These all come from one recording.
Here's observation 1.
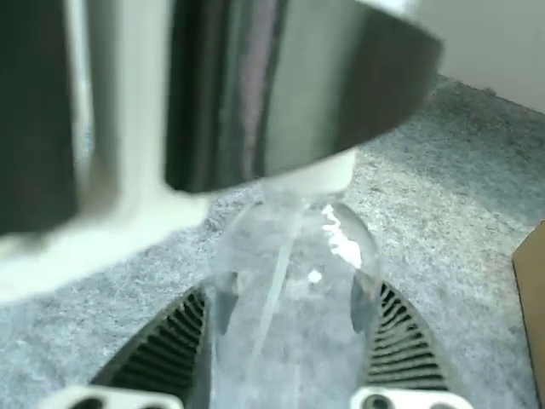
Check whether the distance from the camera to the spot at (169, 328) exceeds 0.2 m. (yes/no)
no
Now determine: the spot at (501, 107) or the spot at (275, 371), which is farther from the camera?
the spot at (501, 107)
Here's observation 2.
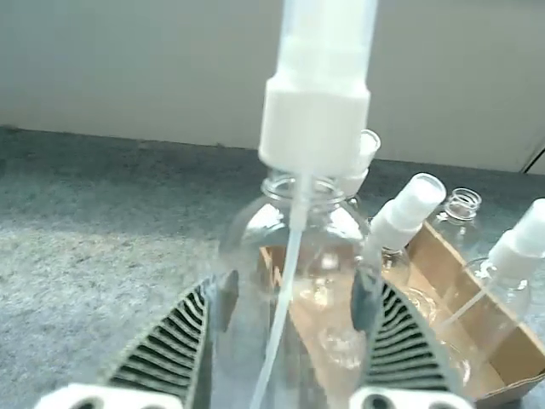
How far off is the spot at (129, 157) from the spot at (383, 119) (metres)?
0.306 m
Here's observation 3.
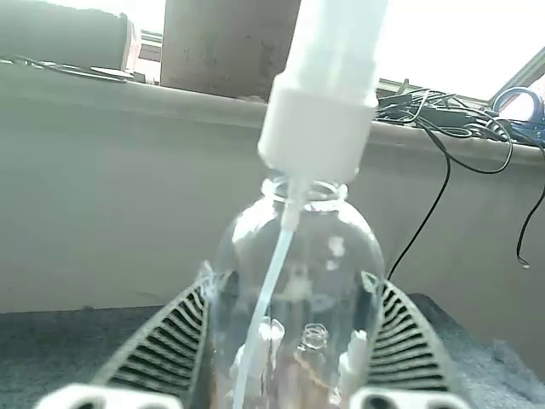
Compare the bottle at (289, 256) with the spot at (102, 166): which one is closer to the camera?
the bottle at (289, 256)
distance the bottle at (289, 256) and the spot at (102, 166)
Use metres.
0.386 m
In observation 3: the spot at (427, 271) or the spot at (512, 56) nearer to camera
the spot at (427, 271)
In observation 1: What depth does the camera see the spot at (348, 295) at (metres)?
0.095 m
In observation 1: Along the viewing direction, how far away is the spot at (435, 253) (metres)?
0.251 m
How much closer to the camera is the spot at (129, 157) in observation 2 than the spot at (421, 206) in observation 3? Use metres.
0.141 m
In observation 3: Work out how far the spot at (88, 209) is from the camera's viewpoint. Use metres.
0.429 m
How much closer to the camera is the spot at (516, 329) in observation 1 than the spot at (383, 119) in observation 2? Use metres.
0.255 m
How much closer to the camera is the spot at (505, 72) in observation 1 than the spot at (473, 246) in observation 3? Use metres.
0.250 m
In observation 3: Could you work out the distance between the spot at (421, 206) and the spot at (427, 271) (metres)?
0.118 m
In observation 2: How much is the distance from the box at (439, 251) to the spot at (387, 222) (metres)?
0.144 m
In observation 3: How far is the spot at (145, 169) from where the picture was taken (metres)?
0.436 m
